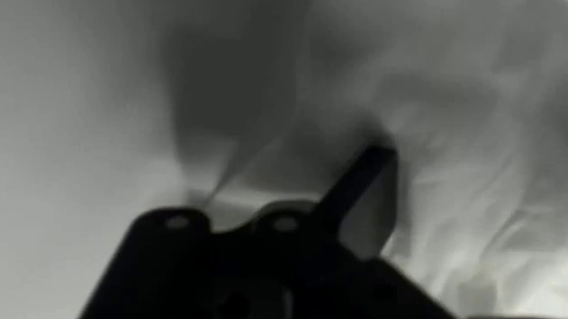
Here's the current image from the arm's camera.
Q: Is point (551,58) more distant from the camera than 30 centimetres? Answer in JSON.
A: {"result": false}
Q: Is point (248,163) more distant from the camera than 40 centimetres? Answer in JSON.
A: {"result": false}
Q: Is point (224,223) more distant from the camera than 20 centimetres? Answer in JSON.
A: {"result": false}
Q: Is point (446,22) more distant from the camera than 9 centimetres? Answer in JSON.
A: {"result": true}
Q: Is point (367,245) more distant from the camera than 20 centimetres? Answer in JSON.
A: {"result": false}
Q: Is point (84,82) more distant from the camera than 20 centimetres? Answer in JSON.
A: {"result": false}
